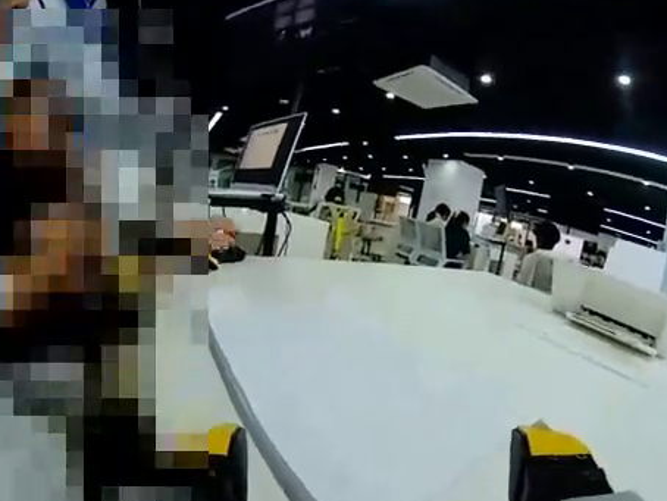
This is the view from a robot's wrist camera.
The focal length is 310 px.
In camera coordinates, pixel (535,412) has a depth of 8.2 inches.
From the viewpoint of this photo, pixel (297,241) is 88.7 inches away.
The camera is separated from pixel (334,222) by 109.0 inches.
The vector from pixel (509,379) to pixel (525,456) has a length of 10.0 inches.
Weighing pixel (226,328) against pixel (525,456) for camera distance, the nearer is pixel (525,456).
